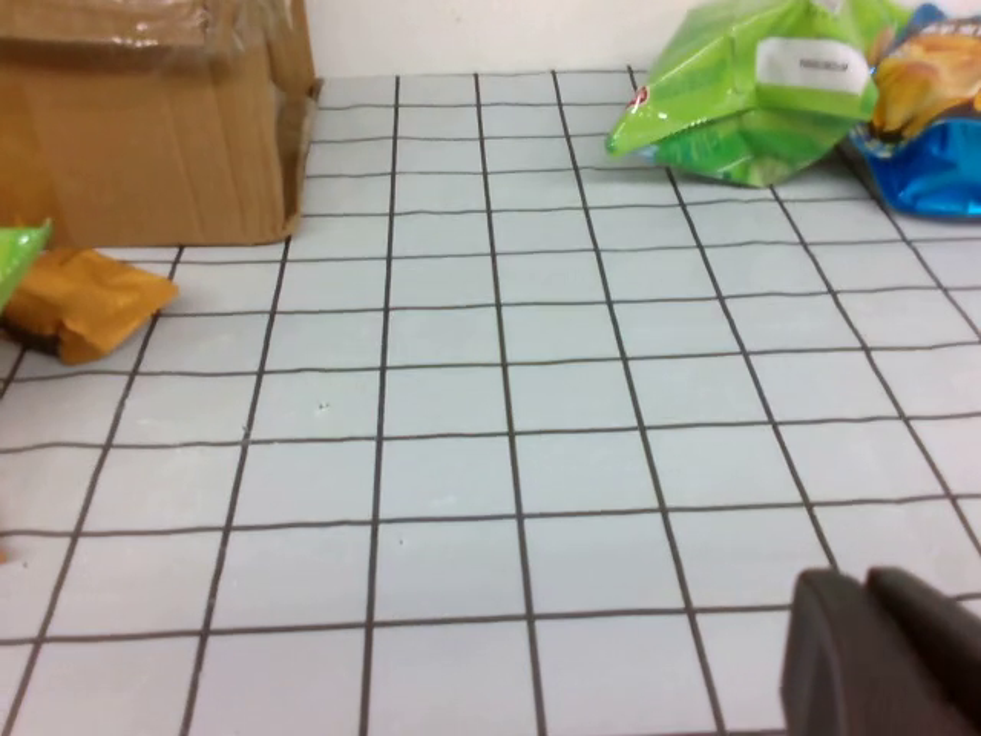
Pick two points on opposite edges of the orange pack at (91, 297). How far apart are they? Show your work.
Actual span ≈ 4.4 cm
Opposite edges: (56, 348), (118, 260)
Span in the image = √((118 - 56)² + (348 - 260)²) = 108 px
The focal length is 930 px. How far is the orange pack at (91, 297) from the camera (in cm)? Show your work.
Distance from the camera = focal length · actual span / span in the image = 930 · 4.4 / 108 = 37.9 cm
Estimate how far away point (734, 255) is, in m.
0.444
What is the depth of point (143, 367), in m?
0.375
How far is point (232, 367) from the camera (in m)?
0.377
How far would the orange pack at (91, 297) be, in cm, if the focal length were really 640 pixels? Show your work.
Distance from the camera = focal length · actual span / span in the image = 640 · 4.4 / 108 = 26.1 cm
